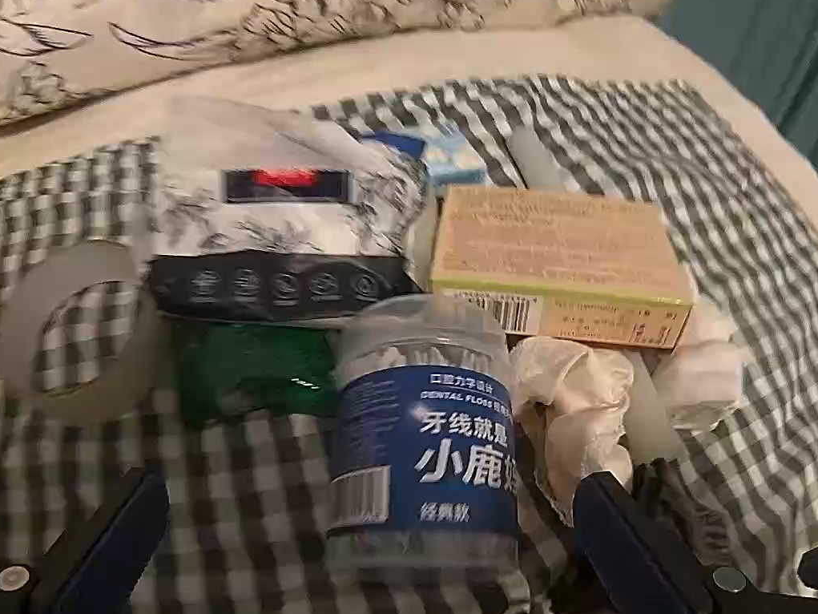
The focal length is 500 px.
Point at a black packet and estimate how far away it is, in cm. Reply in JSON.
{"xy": [280, 286], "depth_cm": 18.8}
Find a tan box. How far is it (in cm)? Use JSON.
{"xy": [557, 257], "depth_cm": 18.1}
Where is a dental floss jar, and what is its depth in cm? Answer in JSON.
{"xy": [425, 433], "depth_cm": 13.5}
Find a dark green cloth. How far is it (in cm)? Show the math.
Location: (253, 366)
Endpoints: (252, 324), (252, 412)
Span in pixels = 412 - 324 = 88 px
Actual span: about 3.5 cm
Depth = focal length * actual span / span in pixels = 500 * 3.5 / 88 = 19.9 cm
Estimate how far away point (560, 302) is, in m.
0.172
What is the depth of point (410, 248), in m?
0.188
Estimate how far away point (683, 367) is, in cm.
17.8
